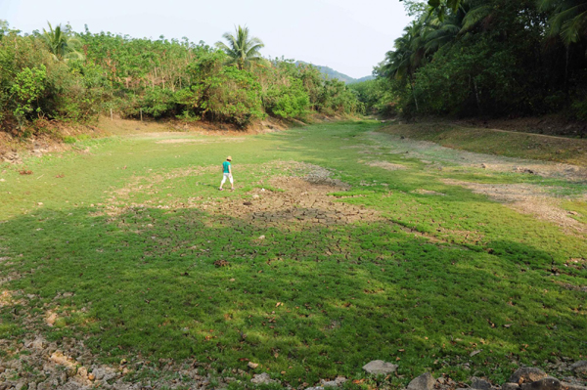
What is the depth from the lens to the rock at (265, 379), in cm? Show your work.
Edges: (250, 381), (276, 381)
Real span across the line of sight ≈ 33.8 cm
Apparent span = 276 − 250 = 26 px
Focal length ≈ 330 px
Distance = focal length × real span ÷ apparent span = 330 × 33.8 ÷ 26 = 429.0 cm
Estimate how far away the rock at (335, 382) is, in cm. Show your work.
Edges: (320, 385), (347, 379)
Real span across the line of sight ≈ 35.5 cm
Apparent span = √((347 − 320)² + (385 − 379)²) = 28 px
Distance = focal length × real span ÷ apparent span = 330 × 35.5 ÷ 28 = 418.4 cm
